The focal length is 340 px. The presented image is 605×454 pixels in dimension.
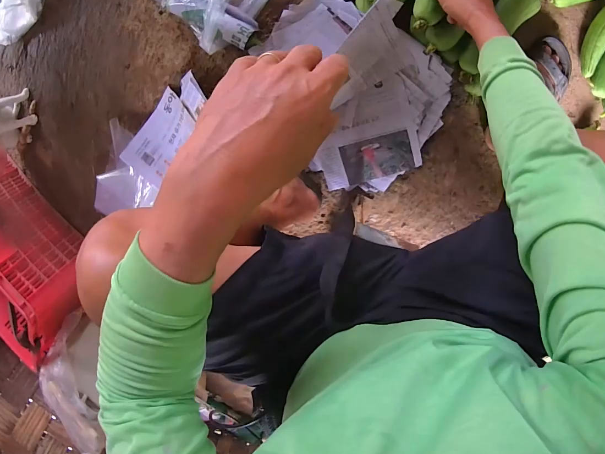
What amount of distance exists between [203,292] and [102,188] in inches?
27.84

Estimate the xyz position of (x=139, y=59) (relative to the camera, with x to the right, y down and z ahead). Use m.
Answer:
(-0.380, -0.362, 0.631)

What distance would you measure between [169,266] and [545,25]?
29.44 inches

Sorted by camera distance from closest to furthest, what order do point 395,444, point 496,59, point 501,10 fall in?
point 395,444, point 496,59, point 501,10

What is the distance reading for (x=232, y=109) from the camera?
0.197 metres

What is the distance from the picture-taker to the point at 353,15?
0.510 metres

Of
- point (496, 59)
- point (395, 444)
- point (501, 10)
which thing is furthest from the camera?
point (501, 10)

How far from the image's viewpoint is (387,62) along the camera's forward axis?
21.38 inches

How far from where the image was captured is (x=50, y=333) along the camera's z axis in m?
0.708

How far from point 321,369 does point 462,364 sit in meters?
0.159

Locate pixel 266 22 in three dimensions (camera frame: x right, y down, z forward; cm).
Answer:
(-8.1, -39.3, 56.9)

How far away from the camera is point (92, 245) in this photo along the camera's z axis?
28.4cm

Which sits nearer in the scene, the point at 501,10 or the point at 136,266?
the point at 136,266

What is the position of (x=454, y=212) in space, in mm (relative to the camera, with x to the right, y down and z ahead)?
(329, -29, 685)

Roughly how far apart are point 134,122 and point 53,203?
1.628 ft

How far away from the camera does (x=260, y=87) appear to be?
20.5 cm

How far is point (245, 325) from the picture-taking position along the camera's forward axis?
1.116 ft

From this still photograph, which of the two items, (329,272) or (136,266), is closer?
(136,266)

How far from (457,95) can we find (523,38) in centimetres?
18.3

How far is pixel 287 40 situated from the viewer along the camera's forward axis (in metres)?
0.572

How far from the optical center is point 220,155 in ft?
0.625

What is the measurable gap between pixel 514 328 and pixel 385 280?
0.176 metres
